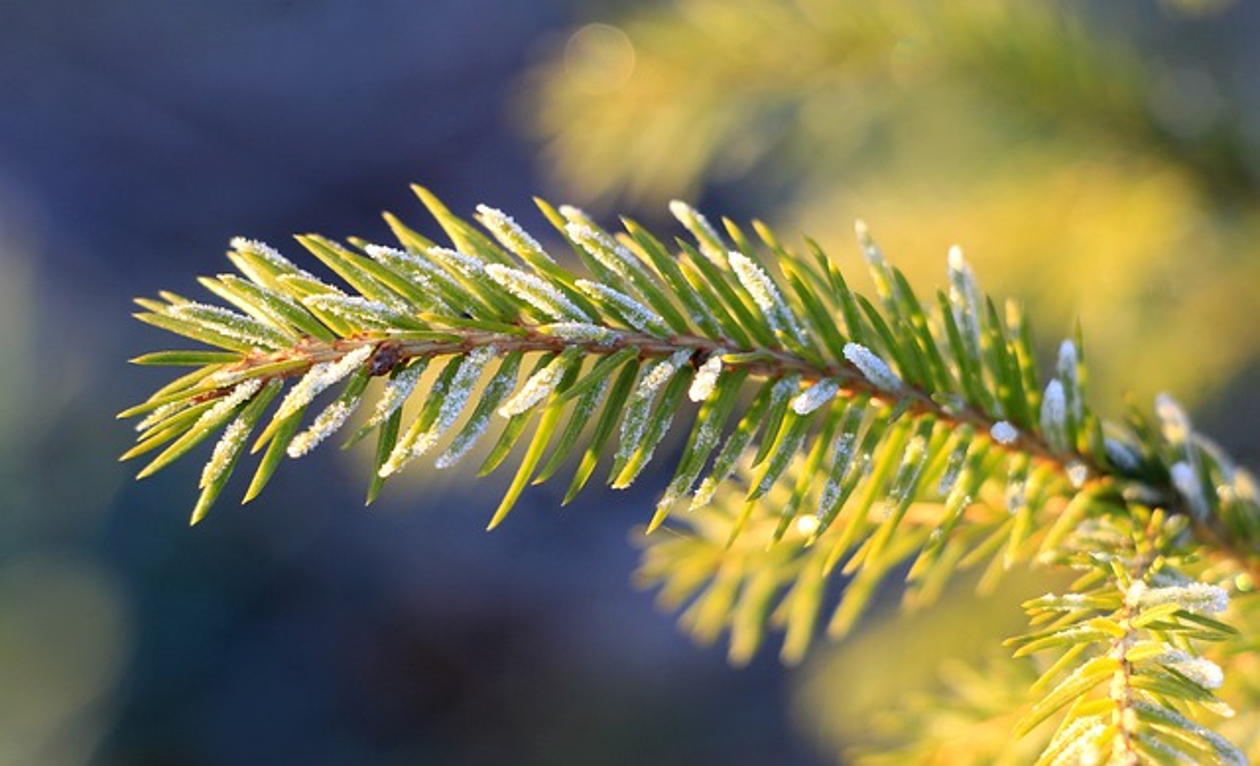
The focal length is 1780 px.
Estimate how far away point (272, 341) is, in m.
0.20
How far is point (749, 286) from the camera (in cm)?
20.9
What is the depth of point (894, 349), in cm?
21.9
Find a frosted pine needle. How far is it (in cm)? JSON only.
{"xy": [231, 323], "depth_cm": 19.9}
